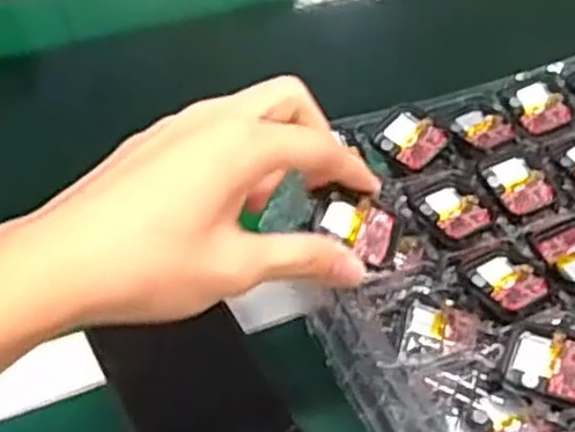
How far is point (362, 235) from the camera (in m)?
0.39
